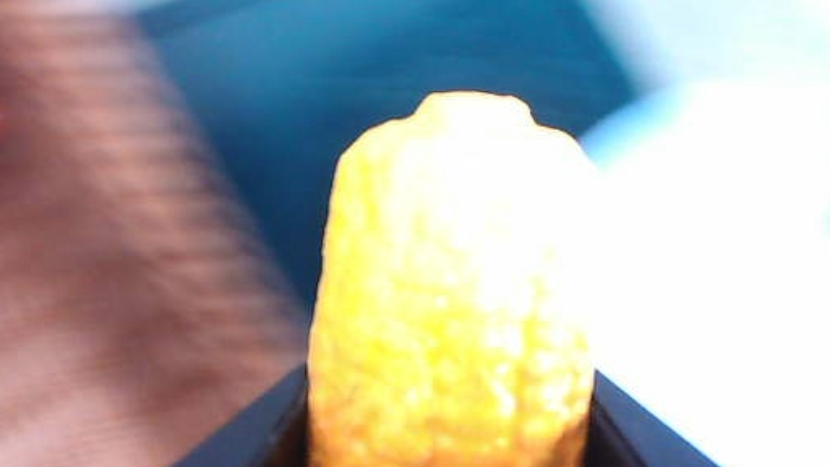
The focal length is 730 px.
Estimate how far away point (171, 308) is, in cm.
23.6
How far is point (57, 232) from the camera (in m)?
0.253
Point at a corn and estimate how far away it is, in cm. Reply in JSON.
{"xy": [449, 351], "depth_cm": 8.4}
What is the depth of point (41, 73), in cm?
23.4
